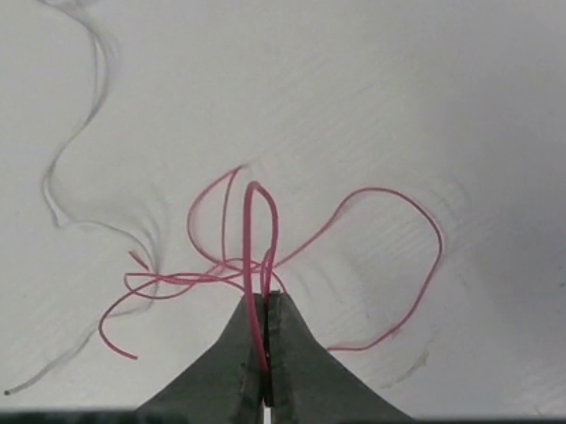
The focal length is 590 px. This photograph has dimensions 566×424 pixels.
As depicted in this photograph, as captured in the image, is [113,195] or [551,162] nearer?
[551,162]

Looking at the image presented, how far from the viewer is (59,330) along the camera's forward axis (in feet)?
1.031

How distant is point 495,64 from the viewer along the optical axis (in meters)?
0.249

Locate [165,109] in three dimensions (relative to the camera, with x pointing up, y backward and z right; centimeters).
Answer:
(5.2, -29.9, -6.0)

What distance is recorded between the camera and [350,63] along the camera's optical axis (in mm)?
270

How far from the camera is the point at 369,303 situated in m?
0.260

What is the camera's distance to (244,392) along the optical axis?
8.5 centimetres

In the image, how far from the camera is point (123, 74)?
1.014ft

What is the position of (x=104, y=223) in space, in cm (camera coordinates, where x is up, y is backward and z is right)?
(-0.6, -30.8, -9.5)

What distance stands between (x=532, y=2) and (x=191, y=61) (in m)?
0.158

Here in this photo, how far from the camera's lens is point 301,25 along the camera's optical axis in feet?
0.913

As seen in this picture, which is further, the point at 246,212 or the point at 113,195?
the point at 113,195

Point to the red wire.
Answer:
(246, 237)

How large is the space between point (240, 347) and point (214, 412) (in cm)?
2.7

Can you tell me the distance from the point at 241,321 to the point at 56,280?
227 mm

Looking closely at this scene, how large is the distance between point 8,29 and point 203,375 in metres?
0.313

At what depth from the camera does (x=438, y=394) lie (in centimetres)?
24.9

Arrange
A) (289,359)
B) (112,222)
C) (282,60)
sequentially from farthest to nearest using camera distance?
(112,222) > (282,60) > (289,359)
